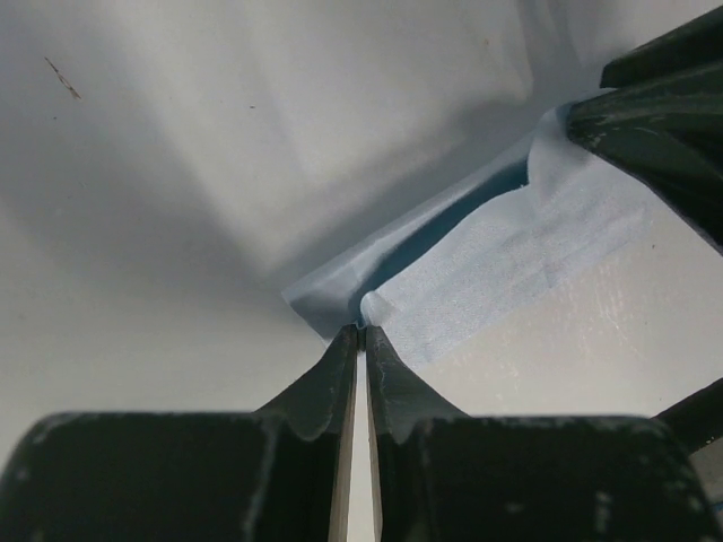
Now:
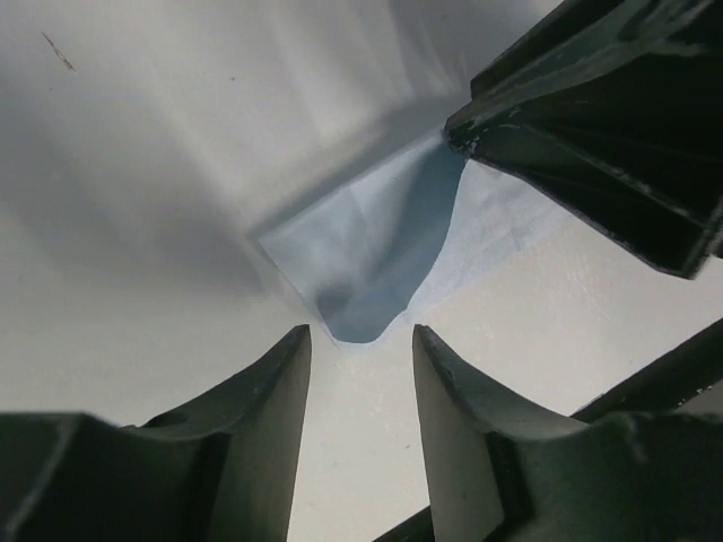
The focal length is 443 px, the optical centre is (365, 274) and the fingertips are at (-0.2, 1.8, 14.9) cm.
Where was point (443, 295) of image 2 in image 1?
[468, 332]
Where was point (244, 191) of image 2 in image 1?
[262, 229]
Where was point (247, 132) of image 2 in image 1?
[267, 166]
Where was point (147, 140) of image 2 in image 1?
[158, 172]
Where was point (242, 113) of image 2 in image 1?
[261, 145]
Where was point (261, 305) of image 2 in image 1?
[279, 344]
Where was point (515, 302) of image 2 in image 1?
[543, 339]
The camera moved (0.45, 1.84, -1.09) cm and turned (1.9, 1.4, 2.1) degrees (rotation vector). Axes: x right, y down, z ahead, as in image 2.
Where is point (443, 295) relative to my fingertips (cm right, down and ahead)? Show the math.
In image 1: (468, 332)
Lens distortion: small
Corrected for the turn = (468, 332) rotated by (-1.9, -1.4, -2.1) degrees = (459, 343)
Parallax in y = 343 − 295 = 48 px
Pixels from centre = 343 − 274 = 69 px
Depth = (focal length × move down − pixels from centre × move ahead) ÷ parallax = (443 × 1.84 − 69 × (-1.09)) ÷ 48 = (815.12 − (-75.21)) ÷ 48 = 890.33 ÷ 48 = 18.5 cm
Right of the camera = (x − centre x) × depth ÷ focal length = (443 − 365) × 18.5 ÷ 443 = 3.3 cm
Down from the camera = (y − centre y) × depth ÷ focal length = (295 − 274) × 18.5 ÷ 443 = 0.9 cm
Offset = (right, down, depth) − fingertips = (3.3, 0.9, 18.5) − (-0.2, 1.8, 14.9) = (3.5, -0.9, 3.6) cm
Between the fingers? no
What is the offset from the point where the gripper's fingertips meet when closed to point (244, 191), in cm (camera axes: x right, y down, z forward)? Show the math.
In image 1: (262, 229)
Lens distortion: small
Corrected for the turn = (262, 229) rotated by (-1.9, -1.4, -2.1) degrees = (249, 248)
Parallax in y = 248 − 191 = 57 px
Pixels from centre = 248 − 274 = -26 px
Depth = (focal length × move down − pixels from centre × move ahead) ÷ parallax = (443 × 1.84 − (-26) × (-1.09)) ÷ 57 = (815.12 − 28.34) ÷ 57 = 786.78 ÷ 57 = 13.8 cm
Right of the camera = (x − centre x) × depth ÷ focal length = (244 − 365) × 13.8 ÷ 443 = -3.8 cm
Down from the camera = (y − centre y) × depth ÷ focal length = (191 − 274) × 13.8 ÷ 443 = -2.6 cm
Offset = (right, down, depth) − fingertips = (-3.8, -2.6, 13.8) − (-0.2, 1.8, 14.9) = (-3.6, -4.4, -1.1) cm
Between the fingers? no
